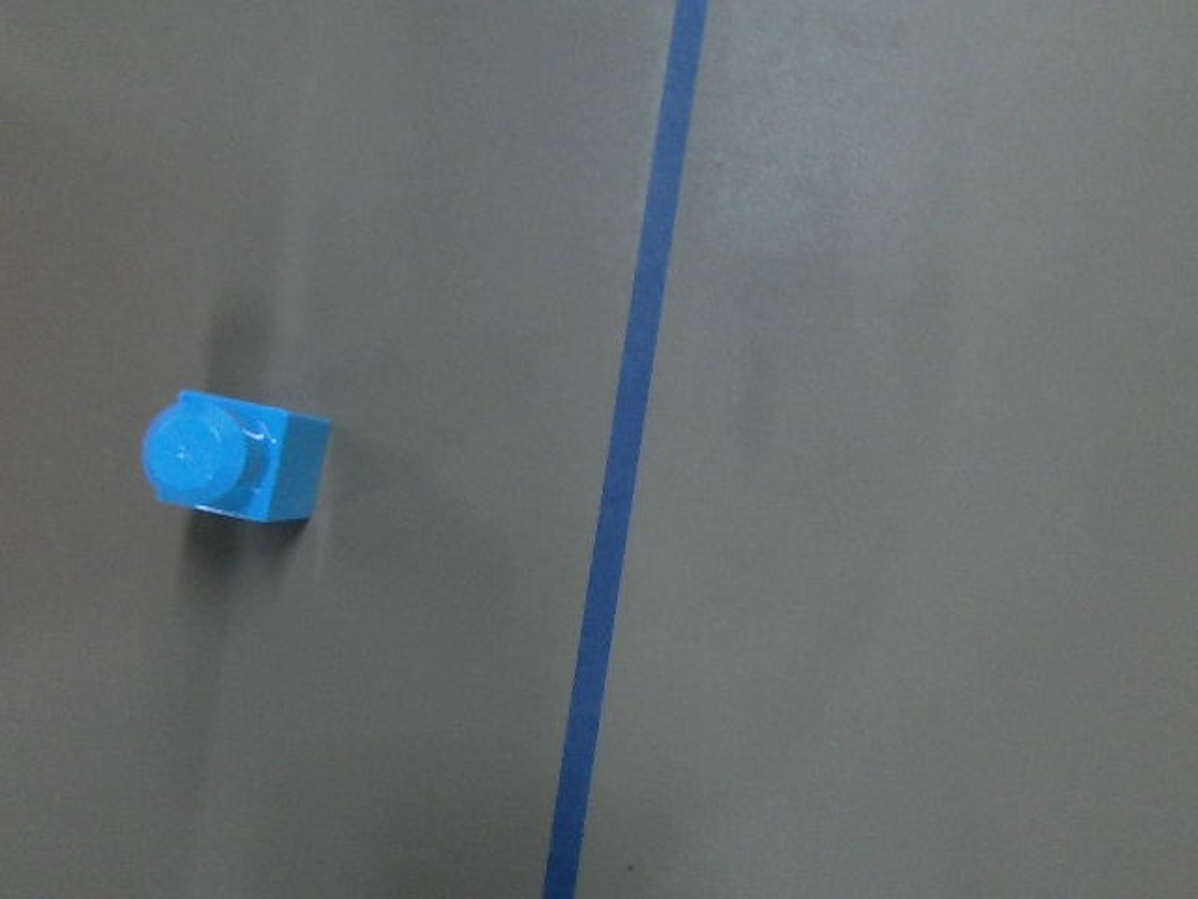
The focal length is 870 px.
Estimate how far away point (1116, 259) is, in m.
0.276
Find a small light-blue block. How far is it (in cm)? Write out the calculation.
Location: (218, 454)
Endpoints: (221, 514), (243, 402)
Size in pixels = √((243 − 221)² + (514 − 402)²) = 114 px
Actual size ≈ 3.1 cm
Depth = focal length × actual size ÷ size in pixels = 870 × 3.1 ÷ 114 = 23.7 cm
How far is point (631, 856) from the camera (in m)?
0.269
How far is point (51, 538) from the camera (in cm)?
27.5
